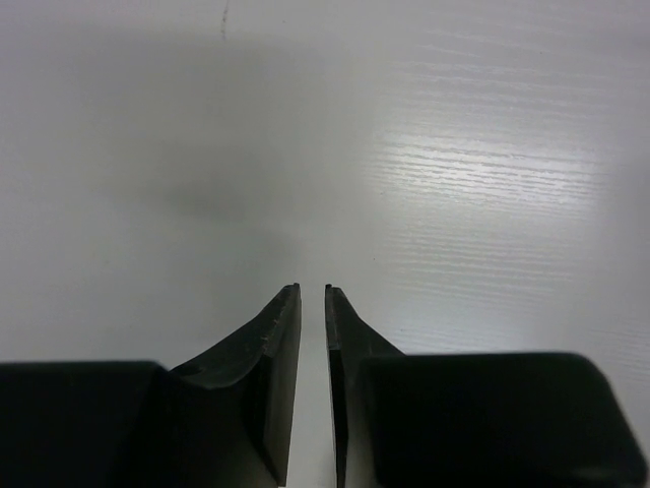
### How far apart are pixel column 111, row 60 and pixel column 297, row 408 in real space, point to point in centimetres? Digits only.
20.0

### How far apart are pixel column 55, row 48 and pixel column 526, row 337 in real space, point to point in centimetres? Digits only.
27.1

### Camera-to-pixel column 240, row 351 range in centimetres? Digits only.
8.4

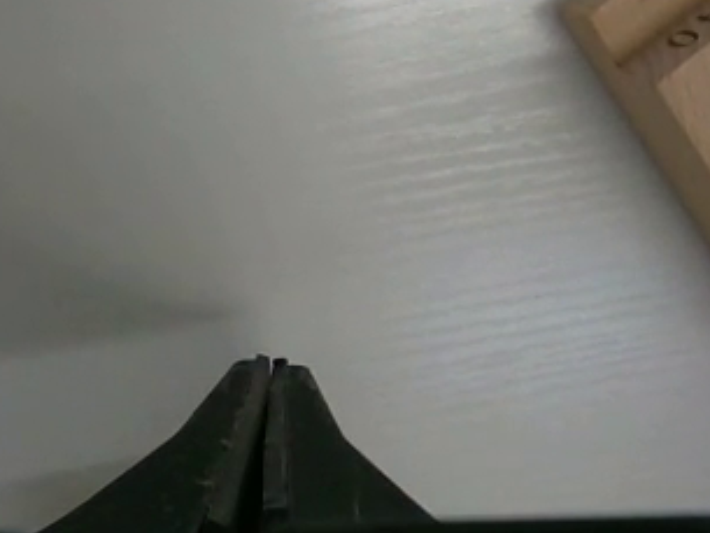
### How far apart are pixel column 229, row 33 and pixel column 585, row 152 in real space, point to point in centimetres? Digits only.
6.5

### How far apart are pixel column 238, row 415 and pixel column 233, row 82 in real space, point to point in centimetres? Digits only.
6.3

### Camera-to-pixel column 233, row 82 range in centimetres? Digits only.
15.1

